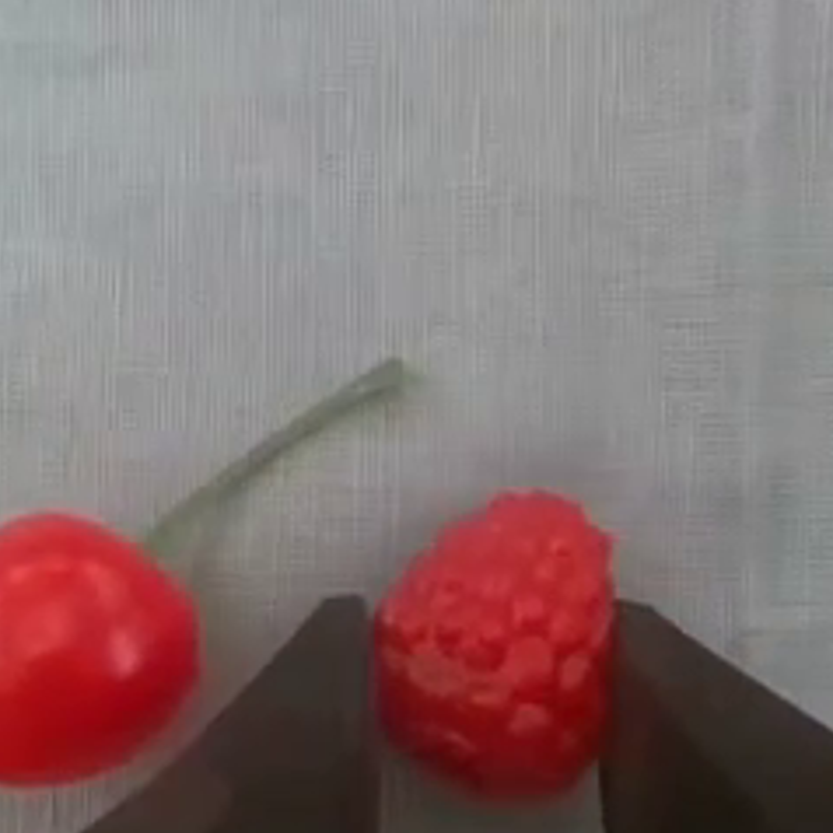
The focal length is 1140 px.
Operator: Turn the picture a quarter turn clockwise: would the red raspberry be above or below the red cherry seen at (50, 659)? Format: JSON
Robot: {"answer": "below"}
Operator: Does moving the red cherry seen at (50, 659) to the image centre require decreasing its x-coordinate? Format: JSON
Robot: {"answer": "no"}
